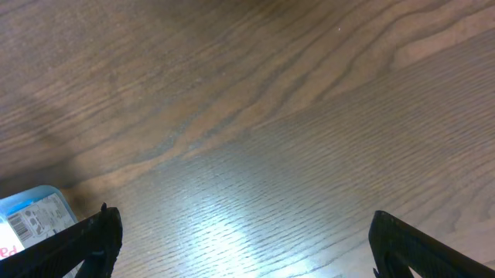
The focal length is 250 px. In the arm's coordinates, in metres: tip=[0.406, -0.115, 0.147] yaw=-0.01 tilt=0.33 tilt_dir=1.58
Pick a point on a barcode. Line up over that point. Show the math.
Barcode: at (16, 222)
Where the gripper would land: (246, 157)
Gap right in the picture: about -0.190 m
Gap up in the picture: about -0.048 m
Picture right, in the arm's axes = (cos(yaw), sin(yaw)) = (cos(-0.01), sin(-0.01)) = (1.000, -0.010)
Picture up, in the arm's axes = (-sin(yaw), cos(yaw)) = (0.010, 1.000)
Move = gap right * picture right + gap up * picture up = -0.190 * (1.000, -0.010) + (-0.048) * (0.010, 1.000) = (-0.190, -0.046) m
Goal = tip + move = (0.406, -0.115) + (-0.190, -0.046) = (0.216, -0.161) m
Distance to move = sqrt((-0.190)^2 + (-0.046)^2) = 0.195 m
Lined up before the move (within 0.02 m)? 0.195 >= 0.02, so no
